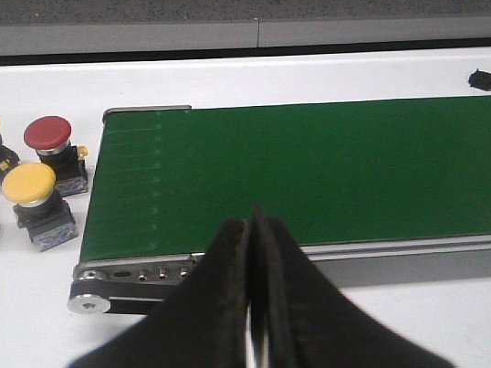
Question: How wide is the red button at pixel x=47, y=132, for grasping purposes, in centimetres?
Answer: about 3.7 centimetres

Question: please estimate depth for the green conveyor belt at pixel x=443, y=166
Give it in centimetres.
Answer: about 37.0 centimetres

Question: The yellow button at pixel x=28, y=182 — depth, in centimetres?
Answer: about 34.4 centimetres

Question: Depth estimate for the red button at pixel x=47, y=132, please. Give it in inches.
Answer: about 15.0 inches

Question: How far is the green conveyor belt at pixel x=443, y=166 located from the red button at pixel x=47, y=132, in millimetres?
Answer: about 332 millimetres

